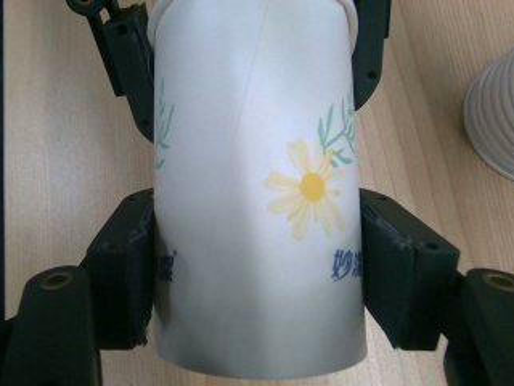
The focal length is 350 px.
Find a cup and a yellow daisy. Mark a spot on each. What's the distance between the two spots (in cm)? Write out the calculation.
Cup: at (259, 287), depth ≈ 6.9 cm
Yellow daisy: at (309, 197), depth ≈ 7.1 cm
Difference across the image ≈ 2.1 cm
Depth difference = 7.1 − 6.9 = 0.2 cm
Distance = √(difference across the image² + depth difference²) = √(2.1² + 0.2²) = 2.1 cm
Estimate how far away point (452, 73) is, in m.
0.19
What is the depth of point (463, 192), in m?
0.18
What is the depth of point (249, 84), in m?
0.07
